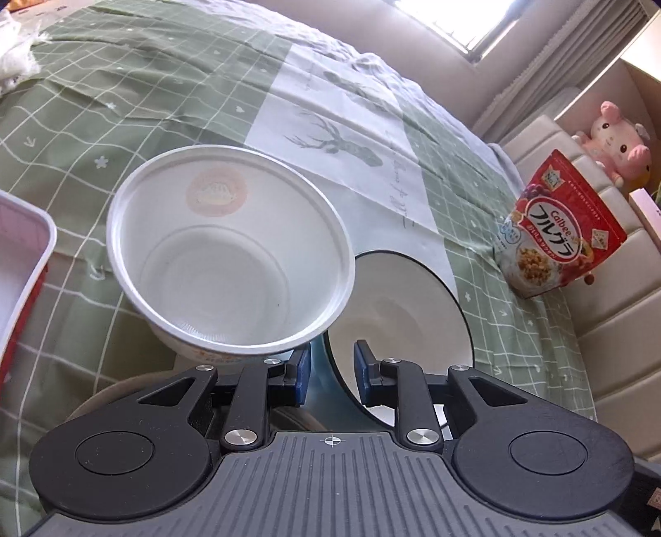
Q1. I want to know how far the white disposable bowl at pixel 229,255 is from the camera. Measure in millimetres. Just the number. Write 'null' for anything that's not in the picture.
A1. 224

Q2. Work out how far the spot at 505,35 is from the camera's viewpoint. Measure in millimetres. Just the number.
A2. 1292

